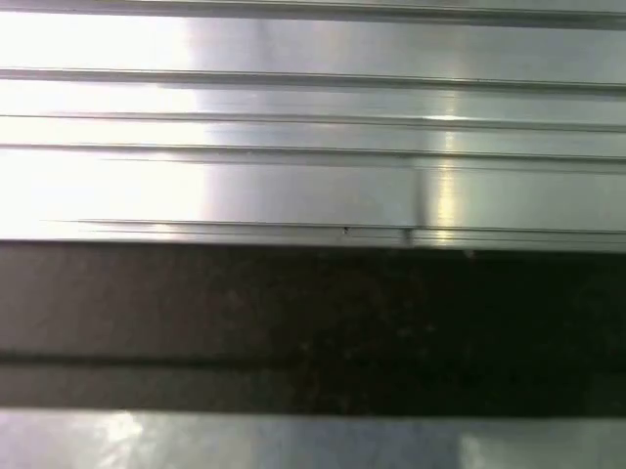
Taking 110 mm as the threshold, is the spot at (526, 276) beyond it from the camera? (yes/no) yes
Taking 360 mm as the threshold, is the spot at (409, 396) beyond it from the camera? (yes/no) no
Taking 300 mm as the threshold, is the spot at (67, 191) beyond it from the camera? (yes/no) no
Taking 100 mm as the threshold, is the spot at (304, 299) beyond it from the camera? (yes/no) yes
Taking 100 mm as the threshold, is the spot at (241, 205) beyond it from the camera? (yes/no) yes
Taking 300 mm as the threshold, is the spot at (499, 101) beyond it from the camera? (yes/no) no
